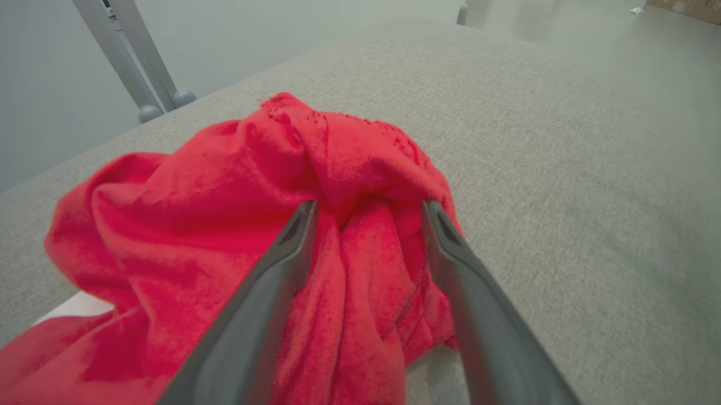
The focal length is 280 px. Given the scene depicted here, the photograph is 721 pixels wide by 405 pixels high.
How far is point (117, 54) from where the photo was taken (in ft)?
1.433

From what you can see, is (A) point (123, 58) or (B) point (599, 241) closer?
(B) point (599, 241)

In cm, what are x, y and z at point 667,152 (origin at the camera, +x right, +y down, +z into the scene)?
(27.4, -3.6, 23.0)

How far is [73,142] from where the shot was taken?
0.440 metres

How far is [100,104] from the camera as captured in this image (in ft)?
1.473

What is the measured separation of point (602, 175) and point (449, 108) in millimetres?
133

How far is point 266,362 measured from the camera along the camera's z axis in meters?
0.065

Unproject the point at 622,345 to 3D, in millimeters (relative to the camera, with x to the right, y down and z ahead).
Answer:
(133, 77, 131)

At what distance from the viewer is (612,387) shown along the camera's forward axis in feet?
0.391

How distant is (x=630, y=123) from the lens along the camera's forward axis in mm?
257

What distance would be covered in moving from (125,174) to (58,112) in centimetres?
47.9

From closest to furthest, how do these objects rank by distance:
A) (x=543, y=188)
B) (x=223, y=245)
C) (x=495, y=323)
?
(x=495, y=323)
(x=223, y=245)
(x=543, y=188)

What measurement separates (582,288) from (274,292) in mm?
167

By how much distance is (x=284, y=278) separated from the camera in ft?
0.248

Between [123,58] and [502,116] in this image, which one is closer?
[502,116]

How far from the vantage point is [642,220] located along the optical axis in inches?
7.18

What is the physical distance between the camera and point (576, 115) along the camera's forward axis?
260 millimetres

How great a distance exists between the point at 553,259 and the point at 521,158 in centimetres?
8.6

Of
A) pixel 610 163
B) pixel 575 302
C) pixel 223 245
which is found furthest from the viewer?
pixel 610 163

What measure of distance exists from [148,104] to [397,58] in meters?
0.473

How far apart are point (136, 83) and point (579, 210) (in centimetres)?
65.5

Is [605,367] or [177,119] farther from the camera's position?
[177,119]

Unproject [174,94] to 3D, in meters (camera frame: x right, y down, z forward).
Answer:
(-0.366, -0.196, 0.535)
